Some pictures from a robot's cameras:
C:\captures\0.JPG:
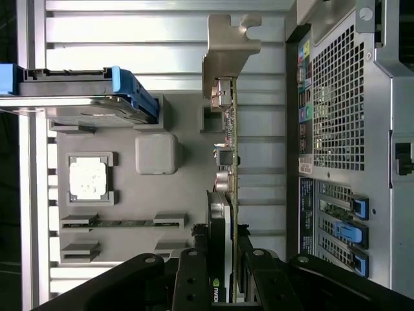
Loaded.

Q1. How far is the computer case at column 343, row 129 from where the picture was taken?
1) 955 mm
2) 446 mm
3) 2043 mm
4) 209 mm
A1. 4) 209 mm

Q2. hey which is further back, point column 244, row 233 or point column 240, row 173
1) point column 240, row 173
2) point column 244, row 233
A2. 1) point column 240, row 173

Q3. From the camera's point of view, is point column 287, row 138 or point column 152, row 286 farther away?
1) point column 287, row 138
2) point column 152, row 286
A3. 1) point column 287, row 138

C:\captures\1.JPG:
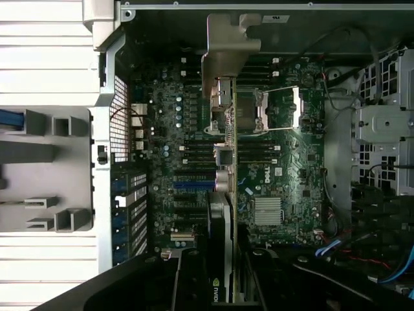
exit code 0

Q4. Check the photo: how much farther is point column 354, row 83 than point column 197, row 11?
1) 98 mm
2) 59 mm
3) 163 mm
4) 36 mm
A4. 3) 163 mm

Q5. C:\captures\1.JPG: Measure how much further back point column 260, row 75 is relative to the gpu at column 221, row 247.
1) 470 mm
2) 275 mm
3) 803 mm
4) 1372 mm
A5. 2) 275 mm

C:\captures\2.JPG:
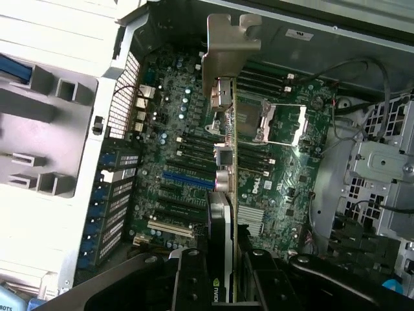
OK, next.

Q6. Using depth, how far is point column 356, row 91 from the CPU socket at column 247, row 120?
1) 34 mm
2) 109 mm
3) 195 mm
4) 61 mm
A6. 3) 195 mm

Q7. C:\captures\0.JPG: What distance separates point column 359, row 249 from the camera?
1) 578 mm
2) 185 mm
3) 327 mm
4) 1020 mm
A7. 2) 185 mm

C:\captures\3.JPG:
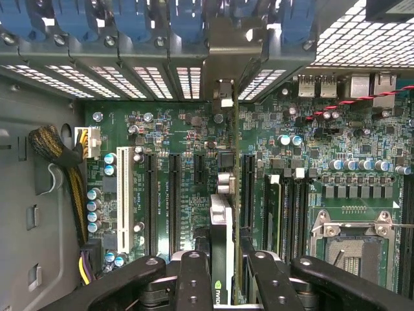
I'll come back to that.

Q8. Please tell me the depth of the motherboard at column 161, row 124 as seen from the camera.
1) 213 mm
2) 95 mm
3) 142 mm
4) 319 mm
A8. 1) 213 mm

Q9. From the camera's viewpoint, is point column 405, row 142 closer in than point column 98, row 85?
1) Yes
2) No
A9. 2) No

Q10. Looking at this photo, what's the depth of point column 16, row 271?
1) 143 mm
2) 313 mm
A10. 1) 143 mm

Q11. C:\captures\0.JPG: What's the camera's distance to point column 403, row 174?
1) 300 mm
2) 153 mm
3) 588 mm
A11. 2) 153 mm

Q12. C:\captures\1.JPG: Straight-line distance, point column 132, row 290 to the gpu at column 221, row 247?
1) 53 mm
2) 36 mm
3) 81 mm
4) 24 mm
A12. 1) 53 mm

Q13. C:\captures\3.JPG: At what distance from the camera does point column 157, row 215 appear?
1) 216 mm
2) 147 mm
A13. 1) 216 mm

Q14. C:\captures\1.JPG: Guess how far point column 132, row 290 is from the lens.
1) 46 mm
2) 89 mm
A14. 2) 89 mm

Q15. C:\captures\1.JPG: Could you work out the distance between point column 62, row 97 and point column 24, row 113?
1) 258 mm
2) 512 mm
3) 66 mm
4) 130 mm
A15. 3) 66 mm

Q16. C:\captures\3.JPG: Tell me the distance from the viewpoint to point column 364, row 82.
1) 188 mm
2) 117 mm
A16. 1) 188 mm

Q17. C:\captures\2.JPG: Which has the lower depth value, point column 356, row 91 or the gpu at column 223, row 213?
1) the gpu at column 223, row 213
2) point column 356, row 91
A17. 1) the gpu at column 223, row 213

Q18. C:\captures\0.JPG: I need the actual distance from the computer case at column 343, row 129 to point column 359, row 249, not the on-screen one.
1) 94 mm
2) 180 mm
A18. 1) 94 mm

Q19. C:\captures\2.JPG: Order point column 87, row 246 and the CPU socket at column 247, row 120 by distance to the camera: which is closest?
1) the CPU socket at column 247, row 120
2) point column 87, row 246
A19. 2) point column 87, row 246

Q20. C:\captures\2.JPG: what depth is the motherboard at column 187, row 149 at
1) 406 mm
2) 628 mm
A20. 1) 406 mm

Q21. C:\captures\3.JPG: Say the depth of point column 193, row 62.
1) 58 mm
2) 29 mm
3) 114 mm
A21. 3) 114 mm

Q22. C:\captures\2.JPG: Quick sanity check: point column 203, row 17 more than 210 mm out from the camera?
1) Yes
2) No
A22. 1) Yes

